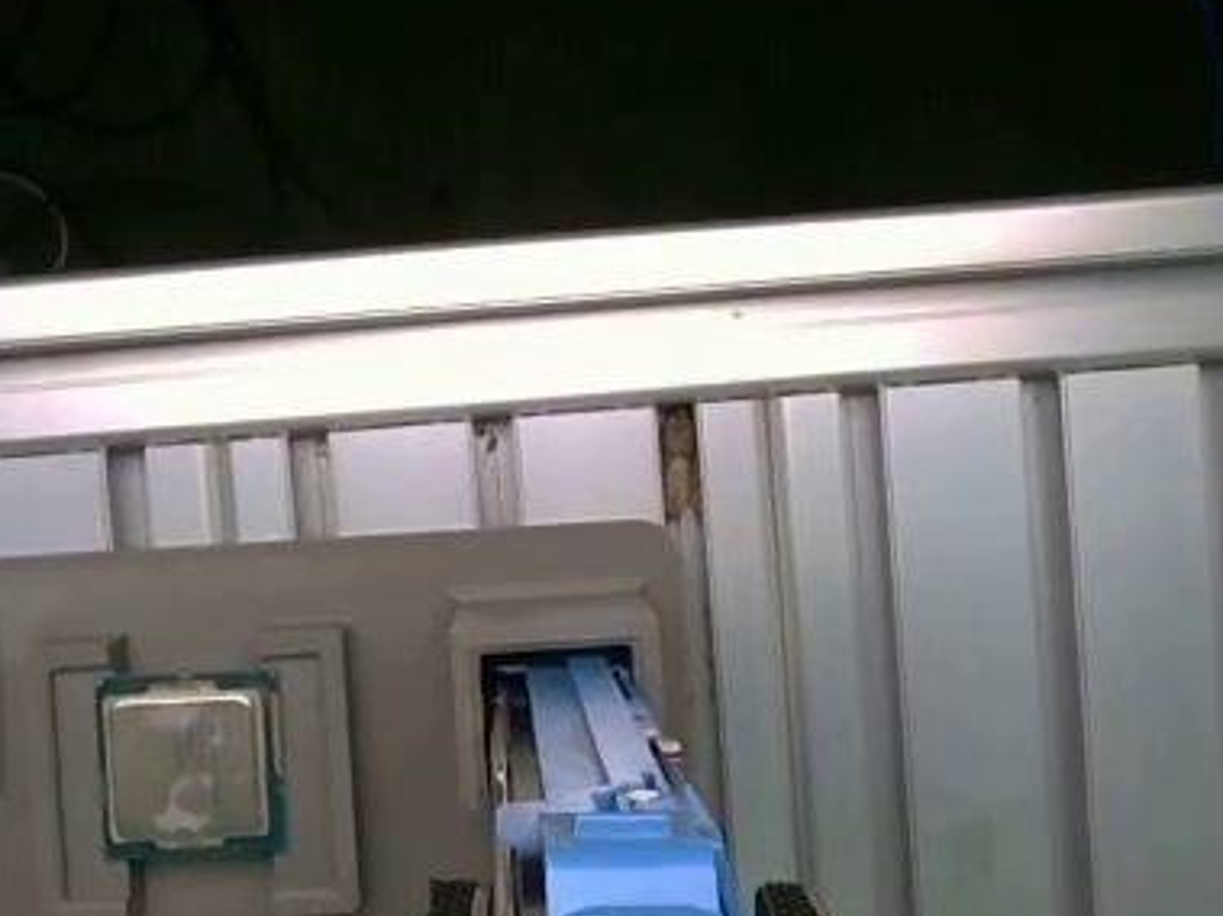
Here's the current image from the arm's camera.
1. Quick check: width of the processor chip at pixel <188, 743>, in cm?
3.5 cm
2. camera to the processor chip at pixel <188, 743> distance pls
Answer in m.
0.255 m
